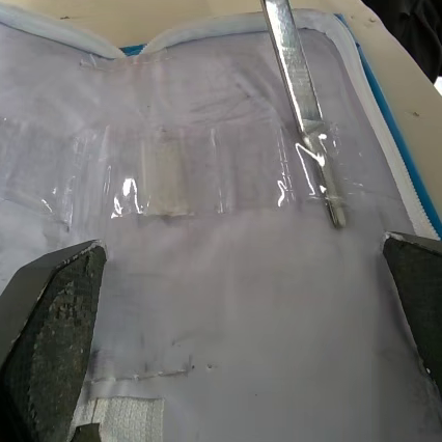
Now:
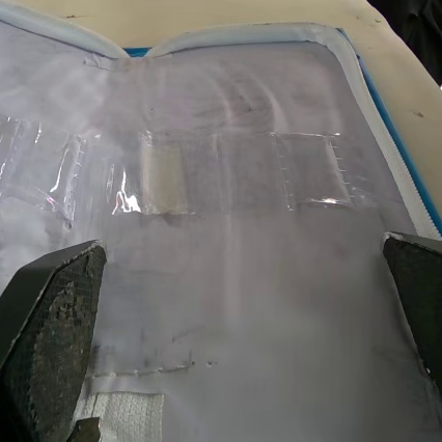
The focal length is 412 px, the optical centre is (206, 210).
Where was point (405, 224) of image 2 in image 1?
[403, 223]
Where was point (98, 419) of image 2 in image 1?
[98, 425]
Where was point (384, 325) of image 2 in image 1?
[384, 325]
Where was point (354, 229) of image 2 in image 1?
[353, 228]
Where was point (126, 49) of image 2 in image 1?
[122, 48]
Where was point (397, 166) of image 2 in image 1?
[395, 165]
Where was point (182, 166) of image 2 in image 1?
[179, 165]
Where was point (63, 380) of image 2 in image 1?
on the gripper
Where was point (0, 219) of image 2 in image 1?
out of view
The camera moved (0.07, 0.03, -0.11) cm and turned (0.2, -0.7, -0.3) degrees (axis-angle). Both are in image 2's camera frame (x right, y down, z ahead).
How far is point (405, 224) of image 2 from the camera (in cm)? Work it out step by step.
Match in image 1: (403, 223)
Lens distortion: small
Without the rotation = (403, 223) rotated by (-0.2, 0.7, 0.3) degrees = (409, 226)
Disparity in x = 409 - 405 = 4 px, too small to triangulate
Estimated depth ~ 10.8 cm
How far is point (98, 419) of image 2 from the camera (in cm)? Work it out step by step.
Match in image 1: (98, 425)
Lens distortion: small
Without the rotation = (98, 425) rotated by (-0.2, 0.7, 0.3) degrees = (102, 426)
Disparity in y = 426 - 419 = 7 px, too small to triangulate
Estimated depth ~ 7.7 cm
